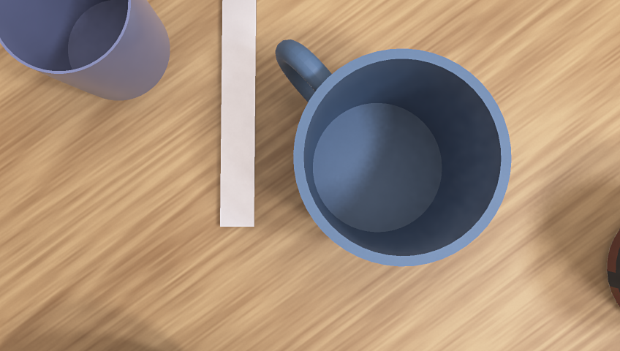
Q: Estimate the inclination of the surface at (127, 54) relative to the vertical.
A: 0 degrees
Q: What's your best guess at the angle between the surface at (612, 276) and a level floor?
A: 90 degrees
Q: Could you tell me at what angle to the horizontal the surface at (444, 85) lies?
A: 89 degrees
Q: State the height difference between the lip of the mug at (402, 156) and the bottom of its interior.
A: 9.3 cm
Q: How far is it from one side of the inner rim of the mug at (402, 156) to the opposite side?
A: 7.6 cm
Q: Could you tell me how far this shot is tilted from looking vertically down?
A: 2 degrees
